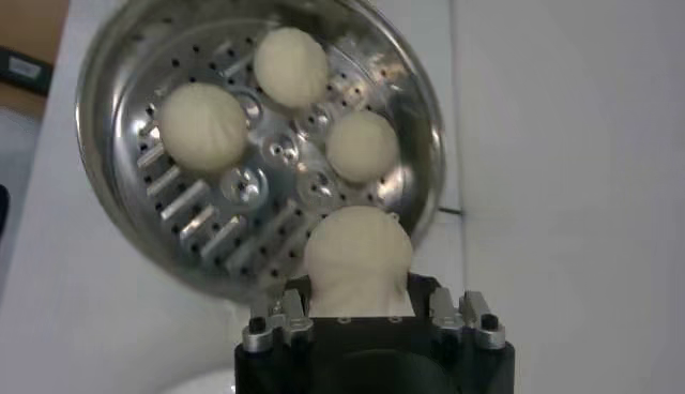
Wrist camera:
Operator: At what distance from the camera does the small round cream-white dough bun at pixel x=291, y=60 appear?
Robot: Roughly 0.332m
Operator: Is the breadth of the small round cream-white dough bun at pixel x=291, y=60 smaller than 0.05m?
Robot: No
